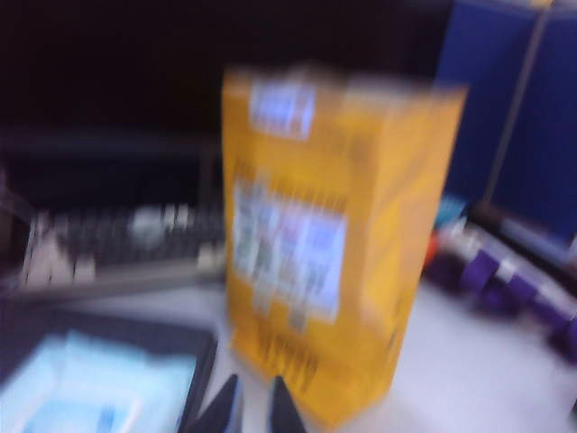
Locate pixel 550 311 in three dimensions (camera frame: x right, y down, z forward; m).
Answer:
(0.320, 0.118, 0.517)

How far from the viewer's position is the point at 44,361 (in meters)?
0.310

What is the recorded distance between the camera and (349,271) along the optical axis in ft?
0.963

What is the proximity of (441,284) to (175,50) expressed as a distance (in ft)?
1.589

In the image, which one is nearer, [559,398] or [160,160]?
[559,398]

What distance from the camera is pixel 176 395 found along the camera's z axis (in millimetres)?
303

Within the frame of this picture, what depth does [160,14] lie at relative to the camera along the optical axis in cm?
45.4

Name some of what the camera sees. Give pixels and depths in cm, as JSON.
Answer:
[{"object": "bag", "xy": [334, 244], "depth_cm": 29.3}]

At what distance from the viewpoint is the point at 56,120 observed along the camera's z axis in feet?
1.477

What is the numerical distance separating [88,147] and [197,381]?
291mm

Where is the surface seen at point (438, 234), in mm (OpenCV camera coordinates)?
(227, 26, 655)

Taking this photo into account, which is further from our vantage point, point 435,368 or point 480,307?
point 480,307

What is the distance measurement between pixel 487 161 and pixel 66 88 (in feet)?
2.833

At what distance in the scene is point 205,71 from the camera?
0.496 m

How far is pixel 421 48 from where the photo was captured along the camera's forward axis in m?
0.614

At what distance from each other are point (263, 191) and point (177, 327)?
20.2 centimetres

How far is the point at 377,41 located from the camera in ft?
1.899

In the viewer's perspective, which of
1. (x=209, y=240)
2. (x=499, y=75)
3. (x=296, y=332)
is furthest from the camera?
(x=499, y=75)
